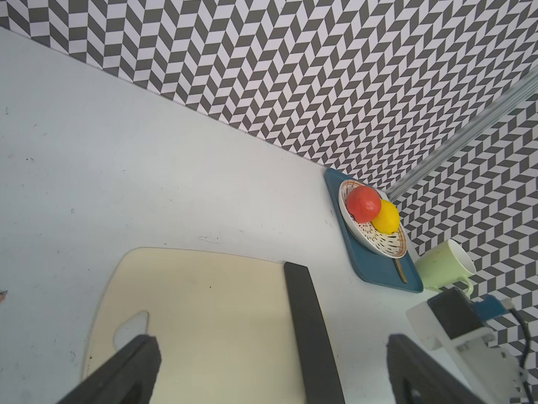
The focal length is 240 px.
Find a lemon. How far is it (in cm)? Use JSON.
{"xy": [386, 222], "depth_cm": 56.7}
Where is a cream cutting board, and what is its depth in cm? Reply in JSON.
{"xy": [215, 299], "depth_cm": 30.7}
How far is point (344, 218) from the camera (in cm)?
54.2
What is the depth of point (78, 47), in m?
0.423
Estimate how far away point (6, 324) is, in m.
0.201
